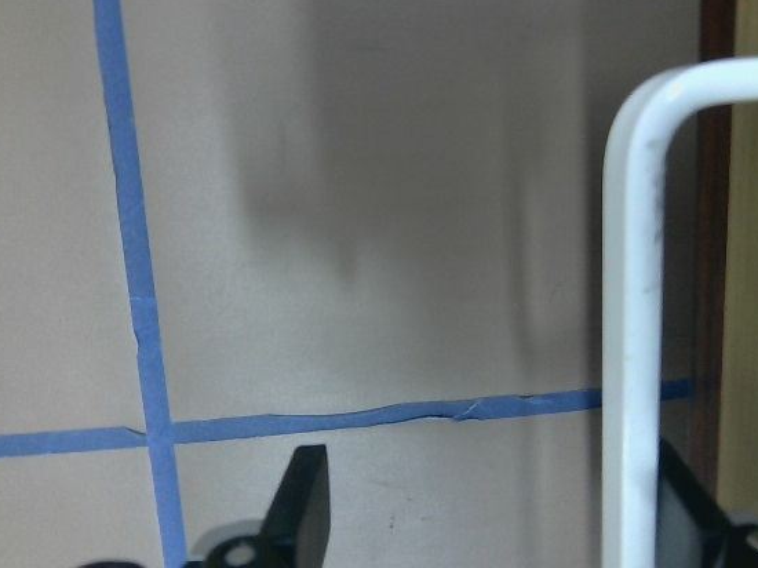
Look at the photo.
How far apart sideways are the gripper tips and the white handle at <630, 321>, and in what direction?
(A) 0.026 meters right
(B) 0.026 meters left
A
